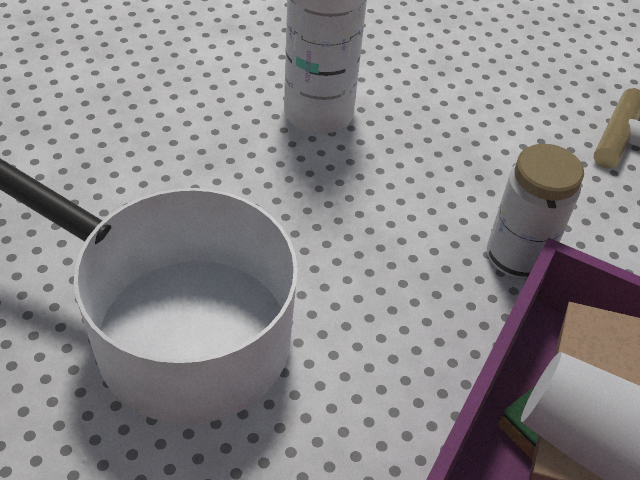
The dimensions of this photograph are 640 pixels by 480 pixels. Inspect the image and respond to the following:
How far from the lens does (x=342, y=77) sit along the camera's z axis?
0.853 m

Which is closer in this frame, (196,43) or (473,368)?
(473,368)

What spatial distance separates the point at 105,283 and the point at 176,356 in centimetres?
8.6

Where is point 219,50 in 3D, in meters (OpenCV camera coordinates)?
(-0.115, -0.217, 0.985)

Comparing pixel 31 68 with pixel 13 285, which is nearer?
pixel 13 285

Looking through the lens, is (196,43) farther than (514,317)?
Yes

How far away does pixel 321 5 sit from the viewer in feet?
2.571

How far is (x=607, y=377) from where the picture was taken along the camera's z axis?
1.895 ft

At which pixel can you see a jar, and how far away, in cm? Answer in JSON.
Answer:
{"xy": [534, 207], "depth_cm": 71.6}

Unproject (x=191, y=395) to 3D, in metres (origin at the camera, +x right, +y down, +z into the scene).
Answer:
(-0.096, 0.117, 0.644)

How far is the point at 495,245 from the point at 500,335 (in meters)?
0.140

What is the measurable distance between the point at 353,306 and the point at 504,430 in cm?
16.9

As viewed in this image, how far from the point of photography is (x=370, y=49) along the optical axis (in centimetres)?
100.1

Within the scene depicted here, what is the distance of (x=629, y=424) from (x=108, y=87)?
0.639m

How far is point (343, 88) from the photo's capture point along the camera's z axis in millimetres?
866

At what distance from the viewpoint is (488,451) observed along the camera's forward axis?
67.6 centimetres

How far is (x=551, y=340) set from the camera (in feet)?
2.453

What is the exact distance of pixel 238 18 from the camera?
102.6cm
